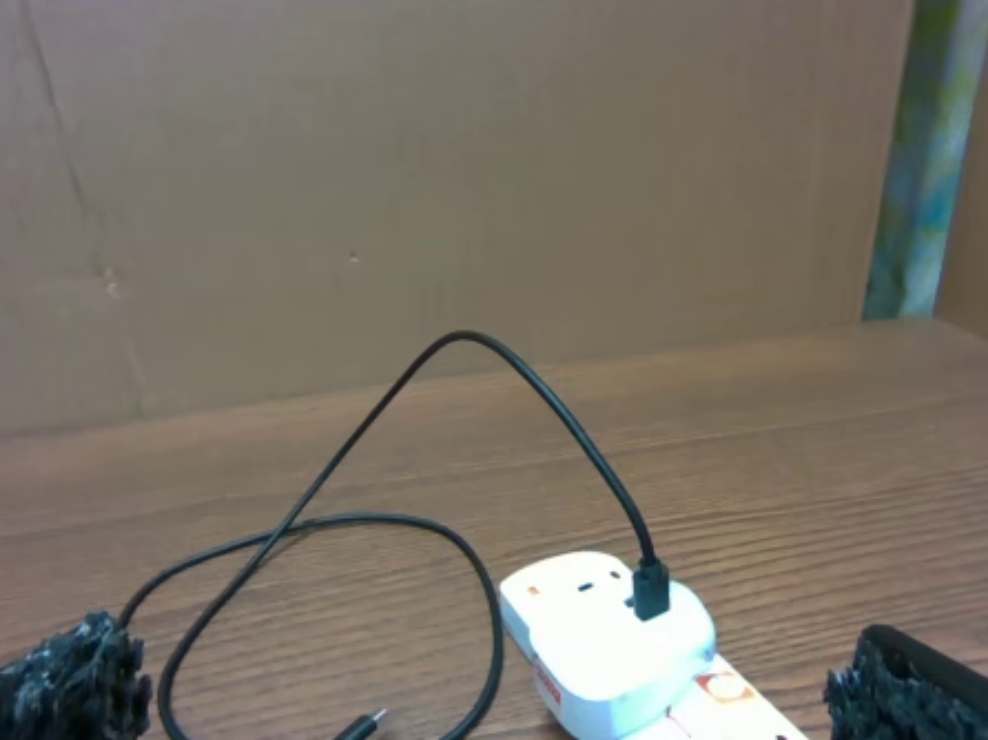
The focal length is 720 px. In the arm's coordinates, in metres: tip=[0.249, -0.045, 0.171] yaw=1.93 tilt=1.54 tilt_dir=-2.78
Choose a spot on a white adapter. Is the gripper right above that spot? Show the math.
White adapter: pixel (614, 663)
Spot straight below the gripper: below the image
Offset right in the image ≈ 0.031 m
Offset up in the image ≈ 0.123 m
Image right, in the arm's axes = (cos(yaw), sin(yaw)) = (cos(1.93), sin(1.93)) = (-0.352, 0.936)
Image up, in the arm's axes = (-sin(yaw), cos(yaw)) = (-0.936, -0.352)
Move = offset right * image right + offset up * image up = 0.031 * (-0.352, 0.936) + 0.123 * (-0.936, -0.352) = (-0.126, -0.014) m
New position = tip + move = (0.249, -0.045) + (-0.126, -0.014) = (0.123, -0.059) m
Distance to move = sqrt((-0.126)^2 + (-0.014)^2) = 0.127 m
Lined up (within 0.02 m)? 0.127 >= 0.02, so no
